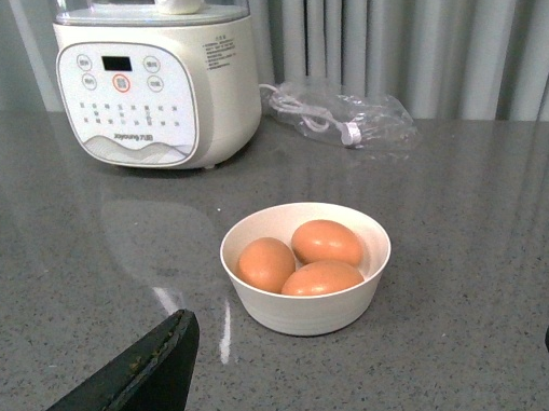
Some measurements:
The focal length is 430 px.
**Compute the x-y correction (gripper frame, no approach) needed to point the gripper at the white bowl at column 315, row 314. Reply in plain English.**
The gripper should go 0.7 inches to the left and 4.5 inches down.

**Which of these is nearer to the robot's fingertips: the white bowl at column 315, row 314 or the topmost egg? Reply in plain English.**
The white bowl is nearest.

